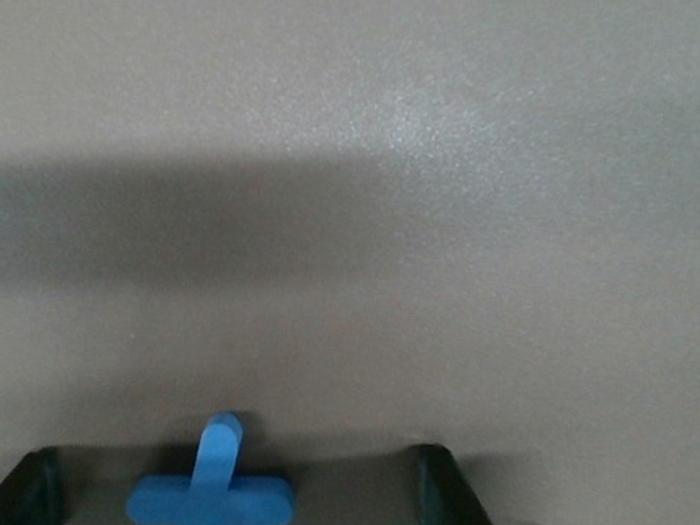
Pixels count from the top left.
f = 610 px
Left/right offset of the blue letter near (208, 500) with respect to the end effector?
0.5cm left
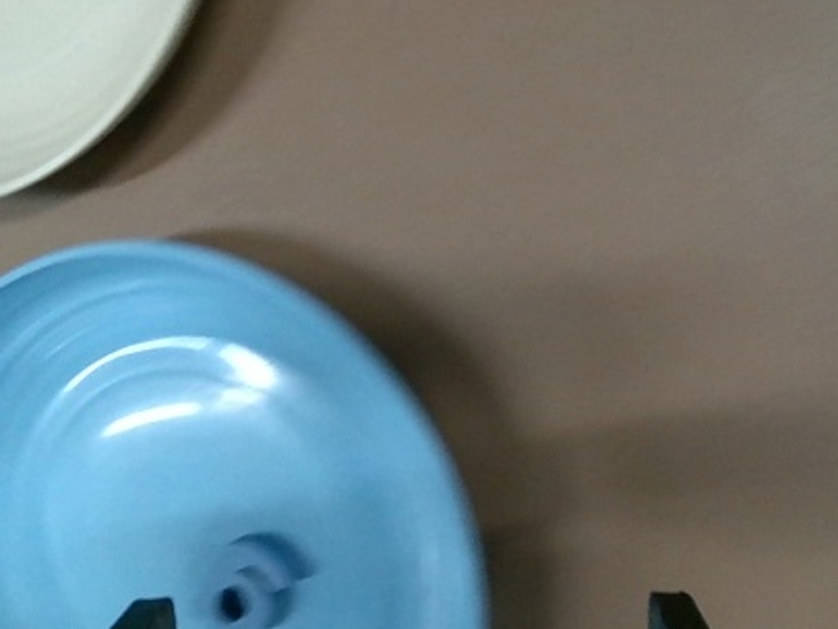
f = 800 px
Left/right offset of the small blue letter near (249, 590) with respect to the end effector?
5.2cm left
